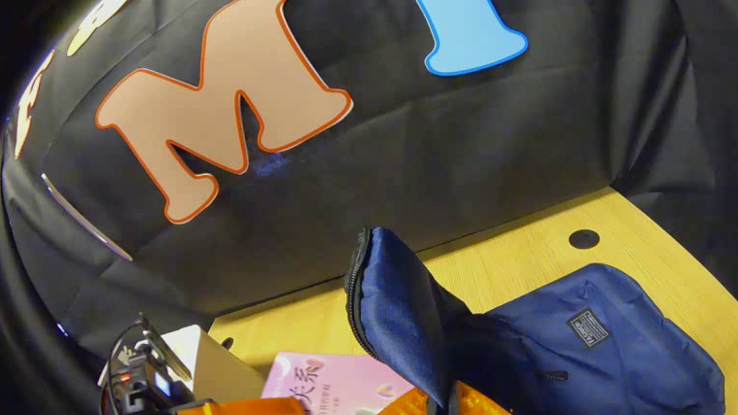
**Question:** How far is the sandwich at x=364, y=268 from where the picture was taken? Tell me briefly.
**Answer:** I don't see the sandwich anywhere in the frame.

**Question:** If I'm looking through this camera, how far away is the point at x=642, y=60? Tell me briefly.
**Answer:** 11.9 inches, roughly.

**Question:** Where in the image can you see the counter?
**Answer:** x=700, y=280

